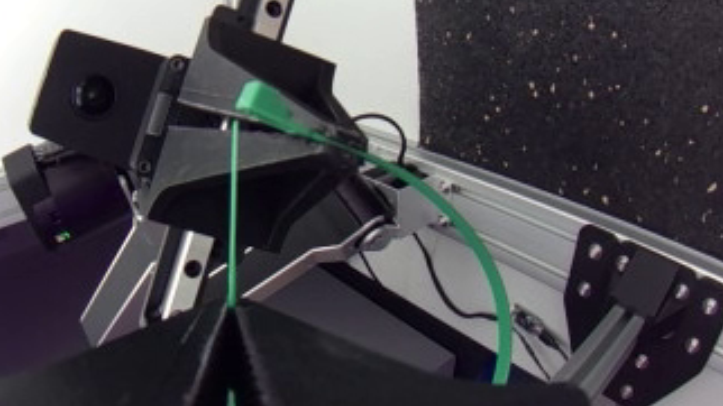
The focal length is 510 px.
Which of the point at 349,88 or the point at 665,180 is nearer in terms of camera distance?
the point at 665,180

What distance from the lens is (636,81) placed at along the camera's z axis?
36.3 centimetres

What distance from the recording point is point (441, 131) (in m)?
0.552

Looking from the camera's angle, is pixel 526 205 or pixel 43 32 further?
pixel 43 32

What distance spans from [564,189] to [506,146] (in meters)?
0.074

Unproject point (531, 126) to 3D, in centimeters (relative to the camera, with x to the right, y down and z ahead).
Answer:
(16.3, -6.8, 46.1)

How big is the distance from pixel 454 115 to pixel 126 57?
0.391m

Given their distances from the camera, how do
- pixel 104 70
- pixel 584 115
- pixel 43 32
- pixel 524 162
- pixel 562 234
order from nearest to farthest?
pixel 104 70 < pixel 584 115 < pixel 562 234 < pixel 524 162 < pixel 43 32

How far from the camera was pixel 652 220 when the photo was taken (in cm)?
39.0

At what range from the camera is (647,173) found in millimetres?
382

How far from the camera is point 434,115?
0.550 m

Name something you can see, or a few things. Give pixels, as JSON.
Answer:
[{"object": "strap", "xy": [234, 223]}]

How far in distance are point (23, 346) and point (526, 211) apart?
6.140 ft

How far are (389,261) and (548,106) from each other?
1.145ft

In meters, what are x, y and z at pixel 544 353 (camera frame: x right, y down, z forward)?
(0.212, 0.166, 0.533)

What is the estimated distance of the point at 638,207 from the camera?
15.62 inches

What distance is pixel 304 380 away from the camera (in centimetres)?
5.9

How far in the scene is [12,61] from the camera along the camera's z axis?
1.858 feet
